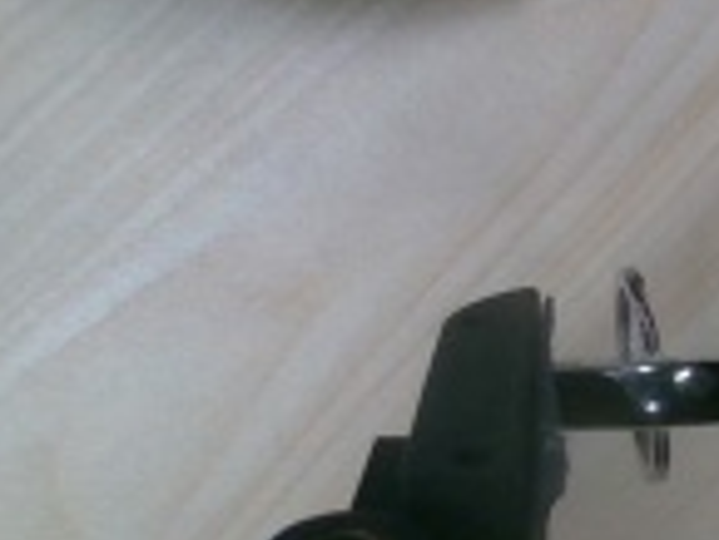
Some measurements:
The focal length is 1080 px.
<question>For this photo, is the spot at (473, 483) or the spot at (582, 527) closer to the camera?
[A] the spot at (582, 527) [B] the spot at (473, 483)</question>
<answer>B</answer>
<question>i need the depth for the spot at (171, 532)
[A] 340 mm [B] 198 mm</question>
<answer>B</answer>
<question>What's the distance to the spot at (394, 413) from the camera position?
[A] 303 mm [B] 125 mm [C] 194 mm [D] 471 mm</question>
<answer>C</answer>
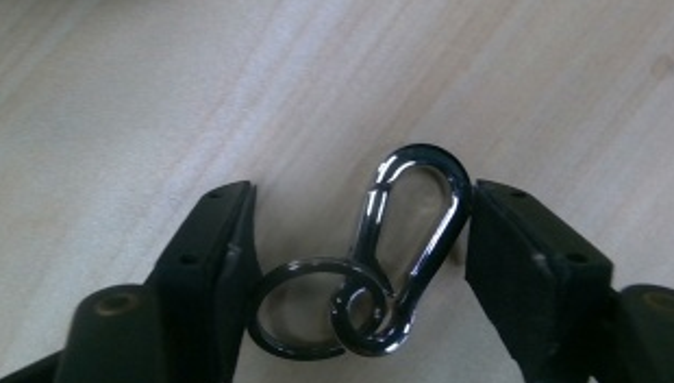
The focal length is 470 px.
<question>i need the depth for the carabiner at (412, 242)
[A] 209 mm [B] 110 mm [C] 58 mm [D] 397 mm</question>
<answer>B</answer>
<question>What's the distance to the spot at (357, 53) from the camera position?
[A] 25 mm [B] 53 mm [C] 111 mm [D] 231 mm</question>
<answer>C</answer>
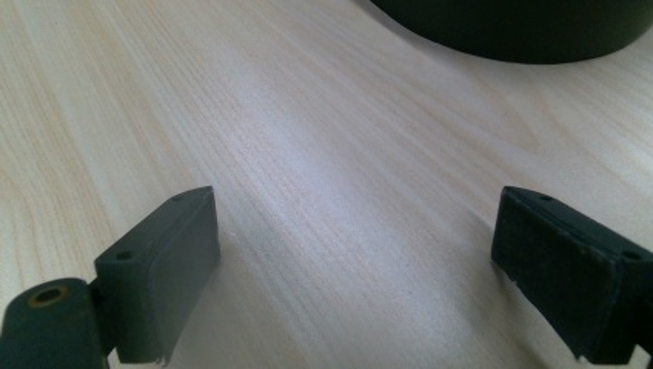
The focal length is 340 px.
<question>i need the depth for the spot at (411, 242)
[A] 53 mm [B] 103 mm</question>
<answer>B</answer>
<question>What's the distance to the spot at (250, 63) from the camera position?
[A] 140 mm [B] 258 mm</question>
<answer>A</answer>
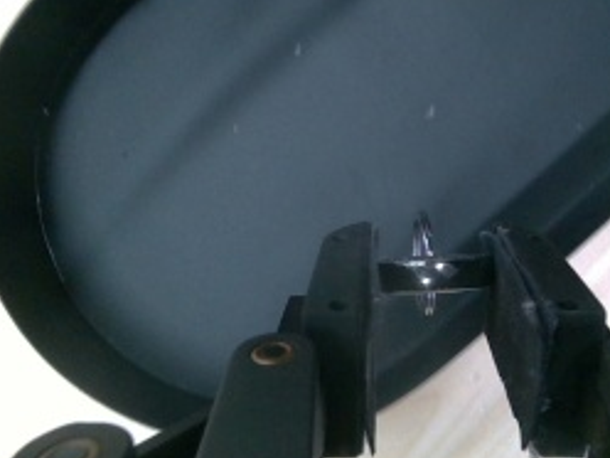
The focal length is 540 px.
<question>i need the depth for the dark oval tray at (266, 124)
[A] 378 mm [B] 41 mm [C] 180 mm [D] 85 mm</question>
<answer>C</answer>
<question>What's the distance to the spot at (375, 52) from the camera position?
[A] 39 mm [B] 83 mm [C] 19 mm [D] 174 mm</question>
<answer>D</answer>
